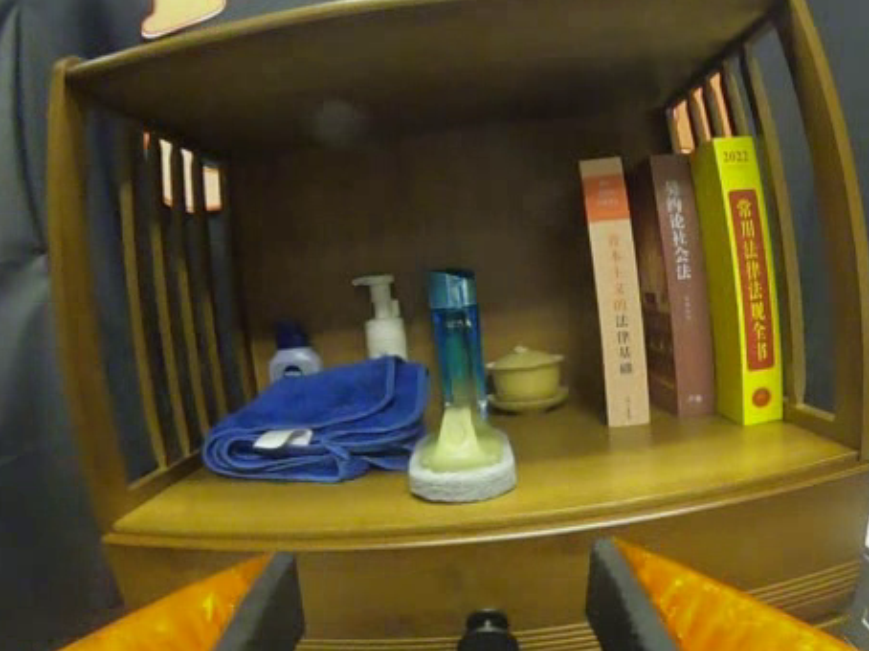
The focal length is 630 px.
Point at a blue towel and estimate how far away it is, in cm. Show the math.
Position in the image: (351, 404)
Endpoints: (203, 450), (423, 407)
Size in pixels = sqrt((423 - 203)**2 + (450 - 407)**2) = 224 px
True size ~ 20.0 cm
Depth = focal length * true size / size in pixels = 630 * 20.0 / 224 = 56.2 cm
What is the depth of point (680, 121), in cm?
68.0
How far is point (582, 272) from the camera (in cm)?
73.3
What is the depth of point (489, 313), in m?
0.742
